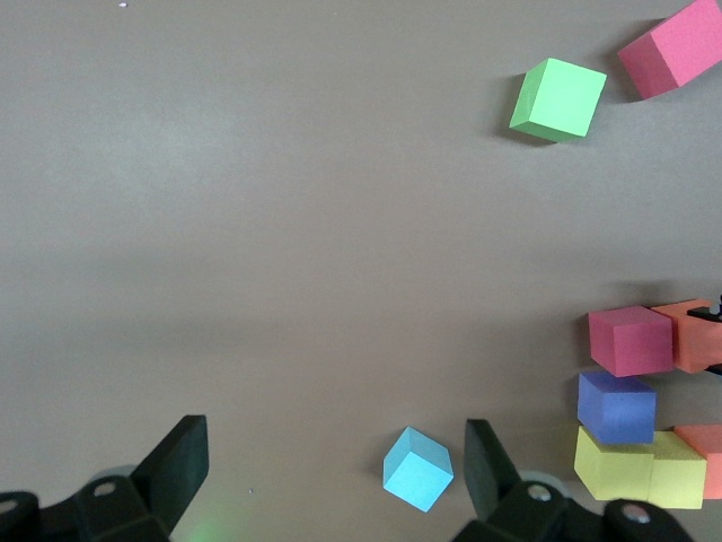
For someone standing behind the camera and facing the same way, is the green block seen at [560, 93] to their left or right of the light blue block seen at [417, 465]?
Answer: right
If the light blue block seen at [417, 465] and the green block seen at [560, 93] exchange spots in this image, where does the green block seen at [560, 93] sit relative to the light blue block seen at [417, 465], left or right?
Answer: left
